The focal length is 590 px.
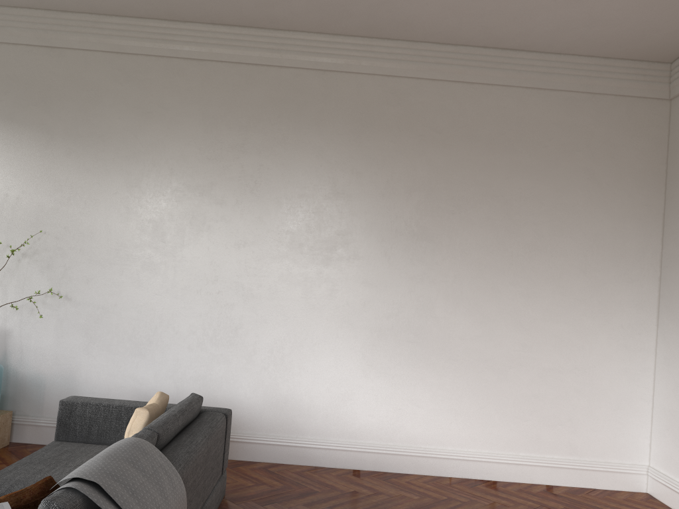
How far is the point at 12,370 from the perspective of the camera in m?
5.37

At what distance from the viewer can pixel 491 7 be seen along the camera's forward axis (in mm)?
4774

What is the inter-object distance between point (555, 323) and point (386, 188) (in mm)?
2005

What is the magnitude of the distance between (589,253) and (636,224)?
0.52 metres

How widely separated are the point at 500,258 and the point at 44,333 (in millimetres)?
4261

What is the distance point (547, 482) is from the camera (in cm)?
537

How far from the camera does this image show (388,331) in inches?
213

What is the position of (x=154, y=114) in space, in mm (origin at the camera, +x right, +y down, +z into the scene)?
(-1721, -1427, 5479)

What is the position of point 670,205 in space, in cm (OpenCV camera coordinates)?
(304, -57, 541)

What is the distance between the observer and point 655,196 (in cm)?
550

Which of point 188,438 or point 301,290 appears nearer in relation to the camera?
point 188,438

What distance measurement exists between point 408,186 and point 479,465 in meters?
2.64

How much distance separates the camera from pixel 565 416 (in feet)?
17.7

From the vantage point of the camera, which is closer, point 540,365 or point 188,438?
point 188,438

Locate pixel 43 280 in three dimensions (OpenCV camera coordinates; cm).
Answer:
(-272, 12, 540)

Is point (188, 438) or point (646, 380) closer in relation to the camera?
point (188, 438)

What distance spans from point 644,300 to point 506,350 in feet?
4.49

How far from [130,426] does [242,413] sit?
1882 mm

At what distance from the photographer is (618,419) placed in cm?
541

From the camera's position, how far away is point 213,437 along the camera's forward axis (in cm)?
381

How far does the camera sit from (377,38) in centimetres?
551
